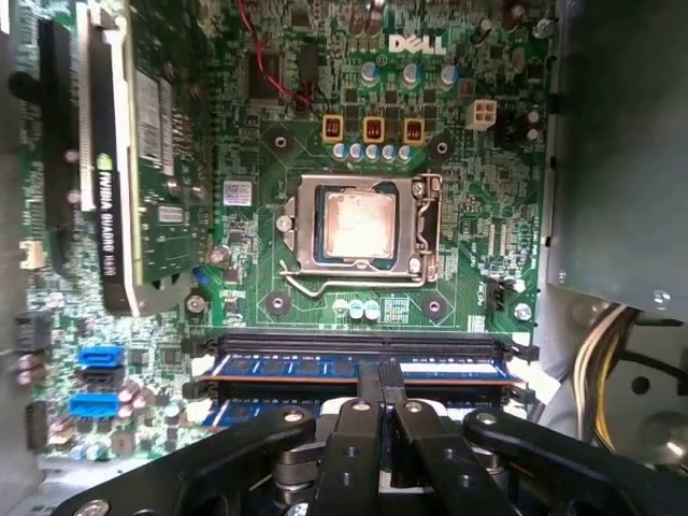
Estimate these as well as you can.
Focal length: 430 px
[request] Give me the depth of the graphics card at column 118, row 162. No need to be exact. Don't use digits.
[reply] Thirteen centimetres.
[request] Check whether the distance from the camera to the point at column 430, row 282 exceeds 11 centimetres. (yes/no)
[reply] Yes.
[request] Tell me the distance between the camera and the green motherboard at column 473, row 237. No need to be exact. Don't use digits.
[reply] Twenty centimetres.
